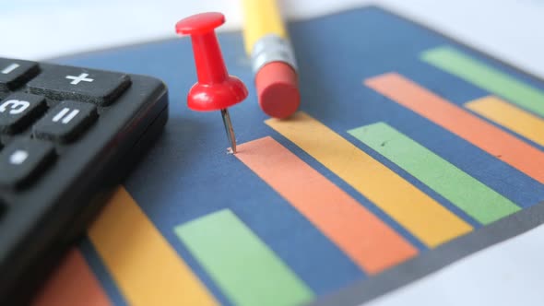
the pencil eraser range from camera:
12.7 centimetres.
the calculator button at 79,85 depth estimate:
11.8 centimetres.
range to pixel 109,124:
11.3 centimetres.
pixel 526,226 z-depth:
11.0 centimetres.
